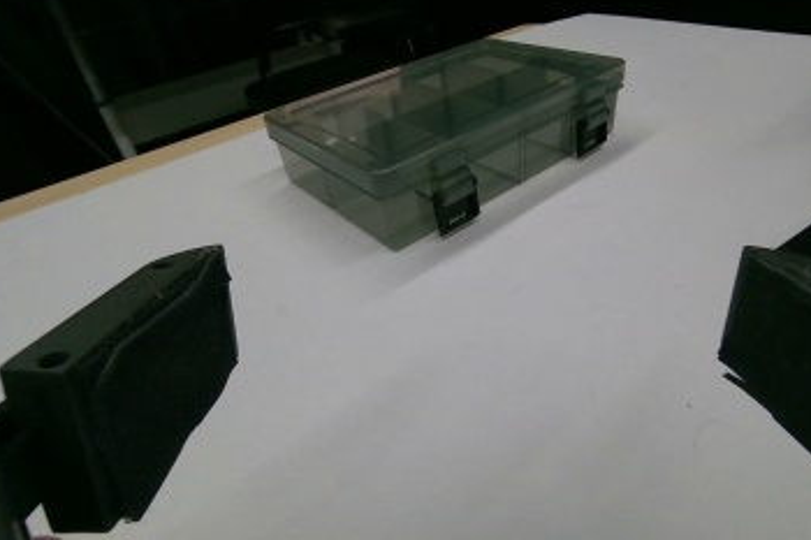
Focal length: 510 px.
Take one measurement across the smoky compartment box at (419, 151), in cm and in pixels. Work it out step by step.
True span ≈ 21.3 cm
Edge pixels: (307, 190), (623, 83)
Apparent span = √((623 − 307)² + (190 − 83)²) = 334 px
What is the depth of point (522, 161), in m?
0.296
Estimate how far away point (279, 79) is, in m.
1.250
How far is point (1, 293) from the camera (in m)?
0.271
